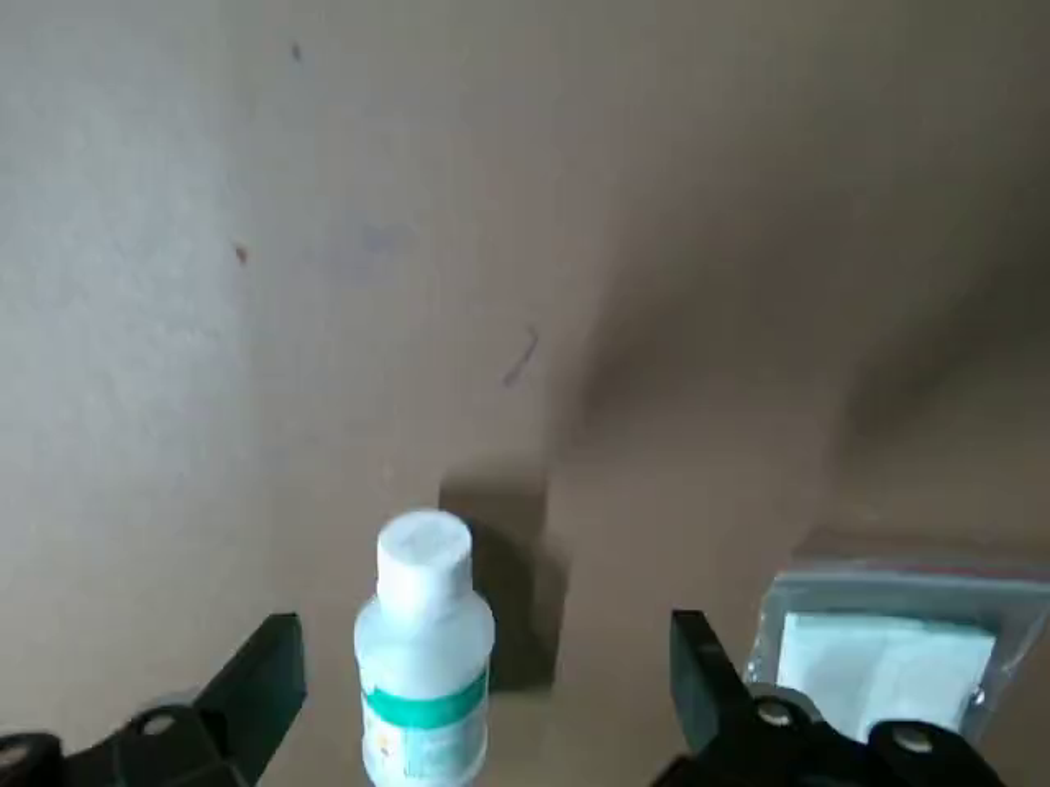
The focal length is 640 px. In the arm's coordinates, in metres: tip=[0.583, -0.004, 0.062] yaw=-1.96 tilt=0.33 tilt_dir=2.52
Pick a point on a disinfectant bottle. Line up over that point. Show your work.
Disinfectant bottle: pixel (424, 632)
Spot straight below the gripper: (515, 485)
Offset right in the picture ≈ -0.026 m
Offset up in the picture ≈ -0.033 m
Picture right, in the arm's axes = (cos(yaw), sin(yaw)) = (cos(-1.96), sin(-1.96)) = (-0.379, -0.925)
Picture up, in the arm's axes = (-sin(yaw), cos(yaw)) = (0.925, -0.379)
Move = offset right × picture right + offset up × picture up = -0.026 × (-0.379, -0.925) + (-0.033) × (0.925, -0.379) = (-0.021, 0.037) m
New position = tip + move = (0.583, -0.004) + (-0.021, 0.037) = (0.562, 0.033) m
Distance to move = √((-0.021)² + 0.037²) = 0.043 m
Already lined up (within 0.02 m)? 0.043 ≥ 0.02, so no
